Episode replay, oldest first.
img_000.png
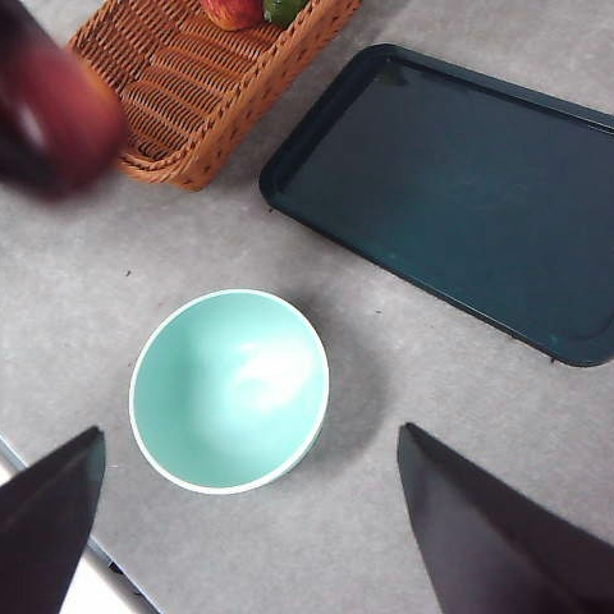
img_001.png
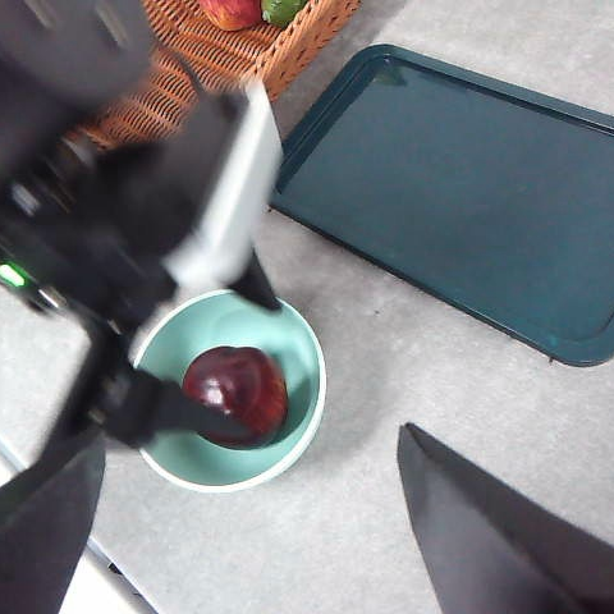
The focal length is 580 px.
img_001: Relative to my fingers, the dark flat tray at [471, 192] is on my right.
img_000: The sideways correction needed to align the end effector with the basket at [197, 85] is 46mm to the left.
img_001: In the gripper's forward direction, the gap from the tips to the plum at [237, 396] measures 174mm.
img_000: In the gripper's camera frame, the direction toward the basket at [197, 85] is up.
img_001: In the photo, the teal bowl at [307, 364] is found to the right of the gripper.
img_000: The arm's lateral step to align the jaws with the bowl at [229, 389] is 14mm to the left.
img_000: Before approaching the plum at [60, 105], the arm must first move 58mm to the left and 65mm up.
